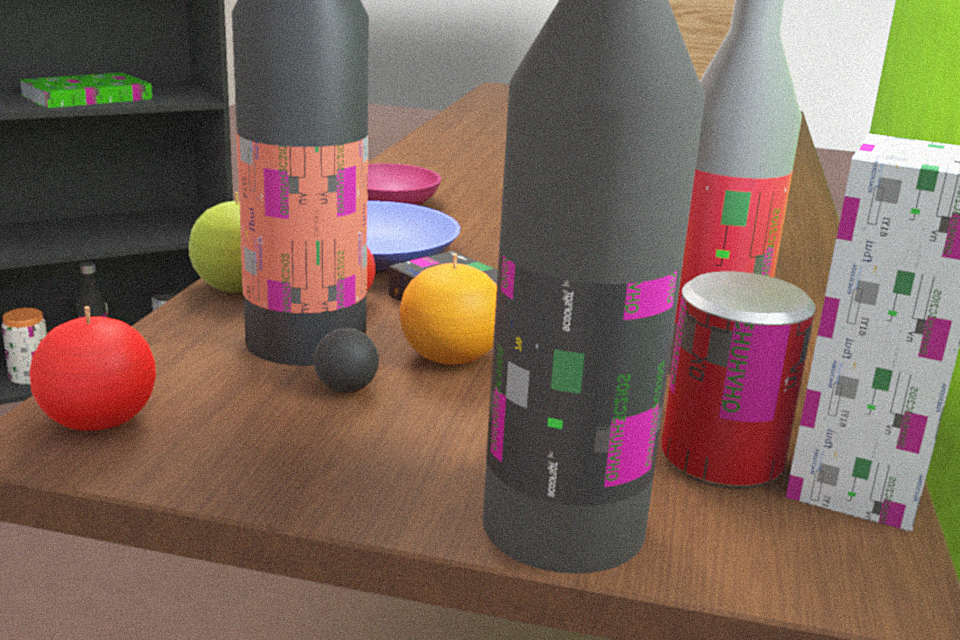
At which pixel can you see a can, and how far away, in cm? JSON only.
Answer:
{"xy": [736, 378], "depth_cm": 56.0}

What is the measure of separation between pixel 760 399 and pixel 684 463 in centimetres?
6.2

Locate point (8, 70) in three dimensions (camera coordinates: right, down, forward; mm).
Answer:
(-1006, -532, 2173)

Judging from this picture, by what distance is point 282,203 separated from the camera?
0.67 meters

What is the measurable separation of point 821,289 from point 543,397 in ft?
1.70

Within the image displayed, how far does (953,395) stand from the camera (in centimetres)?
99.0

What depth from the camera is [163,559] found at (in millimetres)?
1696

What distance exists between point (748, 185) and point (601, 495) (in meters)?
0.27

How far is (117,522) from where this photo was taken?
55.3 cm

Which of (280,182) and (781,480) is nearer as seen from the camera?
(781,480)

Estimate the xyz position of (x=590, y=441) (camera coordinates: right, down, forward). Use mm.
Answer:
(52, 57, 480)

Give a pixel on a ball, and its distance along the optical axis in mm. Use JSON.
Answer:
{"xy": [346, 360], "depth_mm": 653}

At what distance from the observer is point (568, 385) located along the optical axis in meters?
0.47

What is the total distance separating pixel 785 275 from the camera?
37.02 inches

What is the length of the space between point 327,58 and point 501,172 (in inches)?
24.06

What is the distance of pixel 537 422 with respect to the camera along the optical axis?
1.583 ft

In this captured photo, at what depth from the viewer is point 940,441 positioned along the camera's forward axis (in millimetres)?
1014

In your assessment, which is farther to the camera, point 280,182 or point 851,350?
point 280,182

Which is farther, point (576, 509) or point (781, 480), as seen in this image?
point (781, 480)
